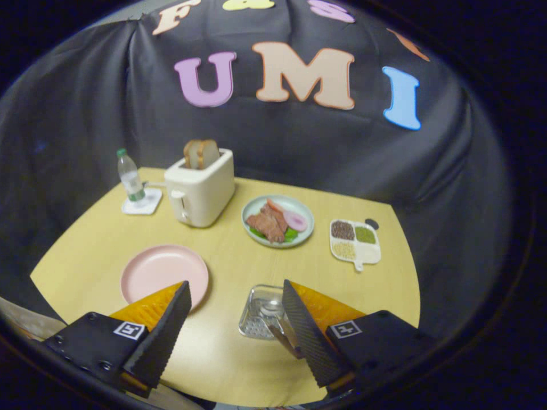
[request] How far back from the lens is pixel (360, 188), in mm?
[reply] 759mm.
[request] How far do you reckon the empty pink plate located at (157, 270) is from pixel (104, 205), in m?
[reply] Somewhere around 0.451m.
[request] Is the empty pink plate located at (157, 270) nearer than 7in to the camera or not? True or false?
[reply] False
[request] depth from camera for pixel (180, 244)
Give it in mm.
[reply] Close to 435mm.
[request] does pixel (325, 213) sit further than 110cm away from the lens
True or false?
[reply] False
